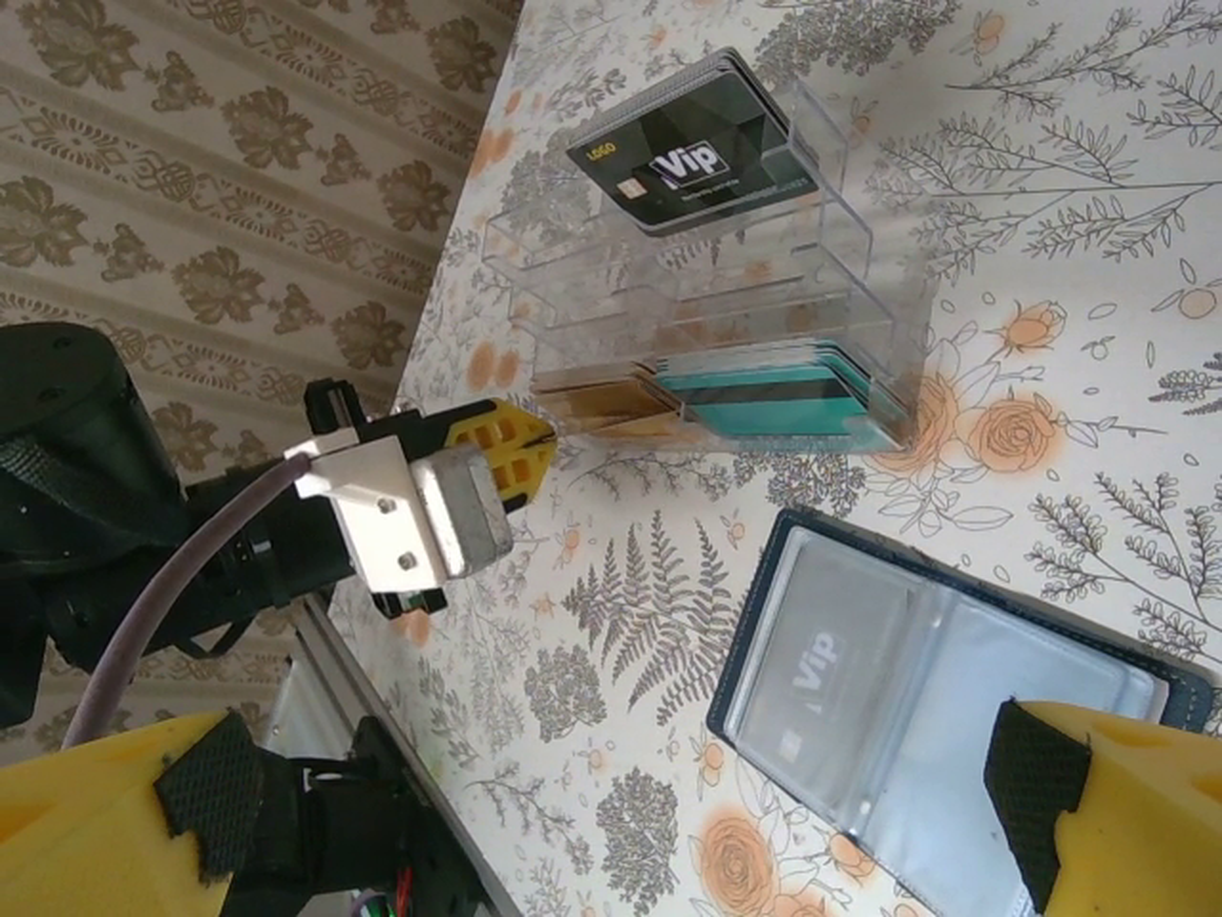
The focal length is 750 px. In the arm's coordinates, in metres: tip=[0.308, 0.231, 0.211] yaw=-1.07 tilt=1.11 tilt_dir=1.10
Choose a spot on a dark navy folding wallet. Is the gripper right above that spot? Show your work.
Dark navy folding wallet: at (764, 734)
Going straight down, the gripper lands at: (1133, 748)
Error right in the picture ≈ -0.127 m
Error up in the picture ≈ 0.009 m
Picture right, in the arm's axes = (cos(yaw), sin(yaw)) = (cos(-1.07), sin(-1.07)) = (0.480, -0.877)
Picture up, in the arm's axes = (-sin(yaw), cos(yaw)) = (0.877, 0.480)
Move = error right * picture right + error up * picture up = -0.127 * (0.480, -0.877) + 0.009 * (0.877, 0.480) = (-0.053, 0.116) m
Goal = tip + move = (0.308, 0.231) + (-0.053, 0.116) = (0.255, 0.347) m
Length of the move = sqrt((-0.053)^2 + 0.116^2) = 0.128 m
Lined up (within 0.02 m)? 0.128 >= 0.02, so no
